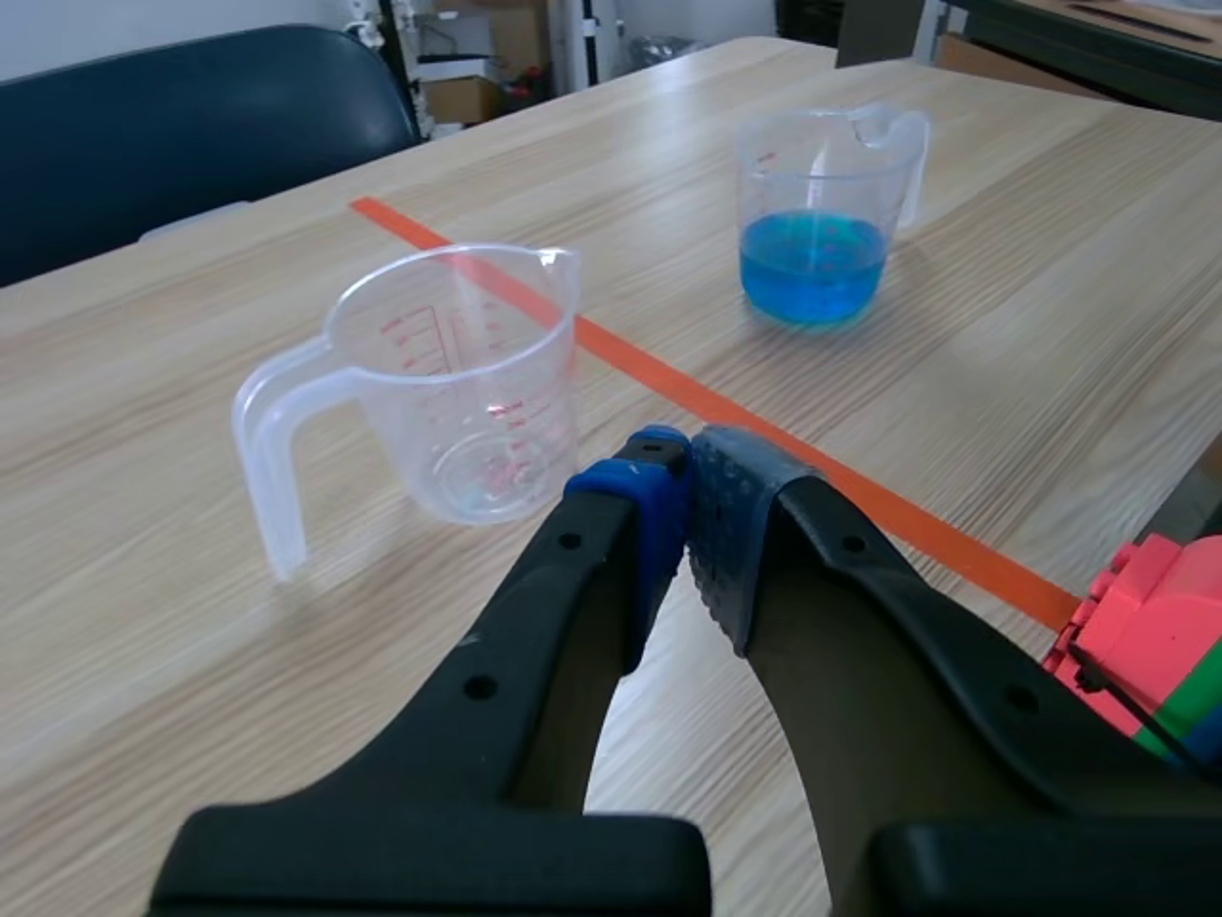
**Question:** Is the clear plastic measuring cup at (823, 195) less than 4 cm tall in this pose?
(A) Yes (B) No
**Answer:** B

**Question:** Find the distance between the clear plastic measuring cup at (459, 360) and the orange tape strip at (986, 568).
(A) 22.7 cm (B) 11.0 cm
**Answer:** A

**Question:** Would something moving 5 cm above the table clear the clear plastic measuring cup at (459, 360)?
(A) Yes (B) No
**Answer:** B

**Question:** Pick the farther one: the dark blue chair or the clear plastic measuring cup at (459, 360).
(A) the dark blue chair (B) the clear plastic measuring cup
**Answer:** A

